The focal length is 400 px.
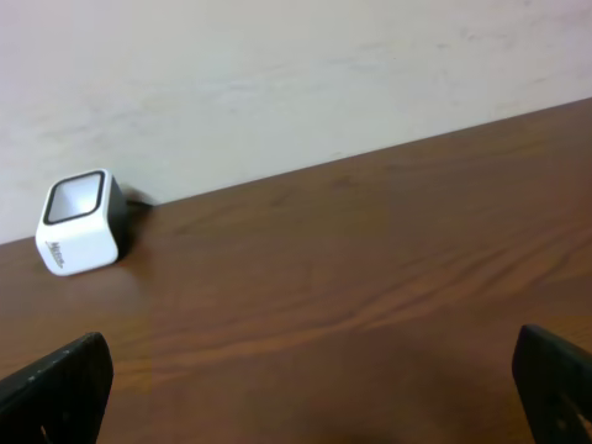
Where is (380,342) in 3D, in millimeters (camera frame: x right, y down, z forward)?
(64, 91, 302)

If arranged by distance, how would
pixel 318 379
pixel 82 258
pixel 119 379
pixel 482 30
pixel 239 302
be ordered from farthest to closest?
pixel 482 30, pixel 82 258, pixel 239 302, pixel 119 379, pixel 318 379

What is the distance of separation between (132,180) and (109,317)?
0.255m

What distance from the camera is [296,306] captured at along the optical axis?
0.356 metres

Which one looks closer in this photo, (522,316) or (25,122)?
(522,316)

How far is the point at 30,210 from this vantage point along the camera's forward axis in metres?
0.604

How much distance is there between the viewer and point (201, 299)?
0.395m

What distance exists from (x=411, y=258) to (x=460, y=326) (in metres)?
0.093

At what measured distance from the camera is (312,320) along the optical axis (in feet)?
1.109

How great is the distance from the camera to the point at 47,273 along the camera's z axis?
51.1 centimetres

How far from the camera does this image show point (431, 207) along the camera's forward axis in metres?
0.442

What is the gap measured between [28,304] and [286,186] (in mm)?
342

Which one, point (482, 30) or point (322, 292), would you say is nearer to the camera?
point (322, 292)

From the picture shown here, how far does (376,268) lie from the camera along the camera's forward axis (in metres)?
0.376

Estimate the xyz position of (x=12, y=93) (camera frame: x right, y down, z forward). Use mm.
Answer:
(-366, -167, 522)

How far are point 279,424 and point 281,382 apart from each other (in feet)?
0.106

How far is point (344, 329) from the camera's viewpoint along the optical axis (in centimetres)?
32.0
